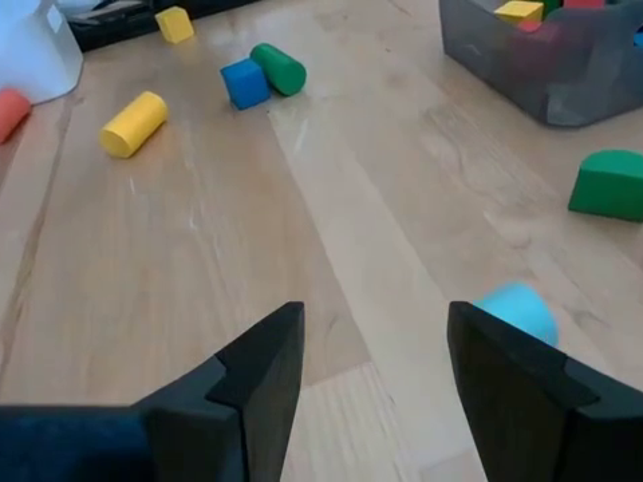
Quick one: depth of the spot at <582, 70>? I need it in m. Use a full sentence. The z-distance from the camera to the spot at <582, 70> is 0.259 m.
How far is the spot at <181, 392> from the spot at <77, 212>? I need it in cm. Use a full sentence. From the spot at <181, 392> to the spot at <77, 212> it is 32.0 cm.
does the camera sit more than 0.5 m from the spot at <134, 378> No
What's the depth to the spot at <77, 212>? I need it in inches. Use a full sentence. The spot at <77, 212> appears at a camera distance of 13.1 in.
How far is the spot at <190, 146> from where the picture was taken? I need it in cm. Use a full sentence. The spot at <190, 146> sits 36.8 cm from the camera.
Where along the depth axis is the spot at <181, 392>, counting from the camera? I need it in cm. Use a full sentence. The distance between the lens and the spot at <181, 392> is 6.2 cm.
